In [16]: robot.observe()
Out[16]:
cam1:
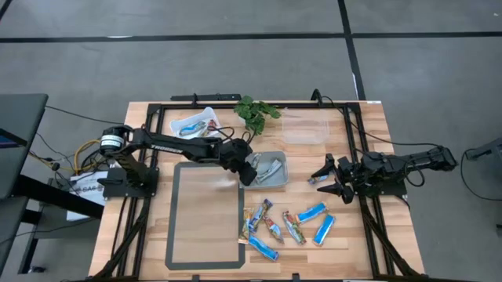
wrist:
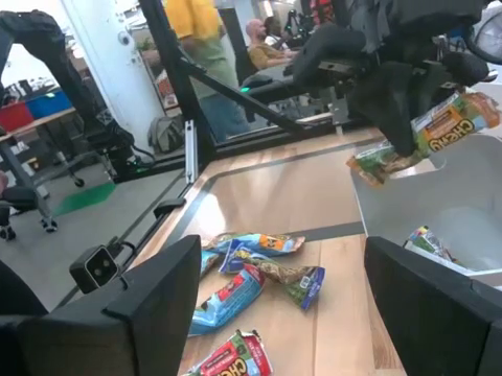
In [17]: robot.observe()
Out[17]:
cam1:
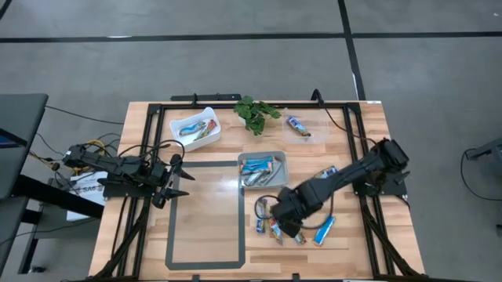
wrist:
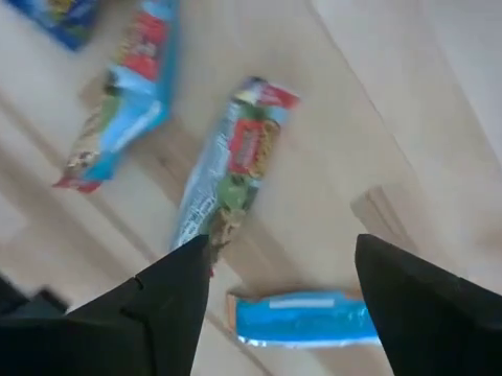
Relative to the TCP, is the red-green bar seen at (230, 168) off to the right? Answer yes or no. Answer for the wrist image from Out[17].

no

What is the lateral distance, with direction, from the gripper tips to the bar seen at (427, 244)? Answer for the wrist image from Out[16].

right by 14.3 cm

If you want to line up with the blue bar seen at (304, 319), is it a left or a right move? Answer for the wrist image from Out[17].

right

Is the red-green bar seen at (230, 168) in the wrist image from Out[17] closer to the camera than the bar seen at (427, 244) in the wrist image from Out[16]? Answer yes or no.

yes

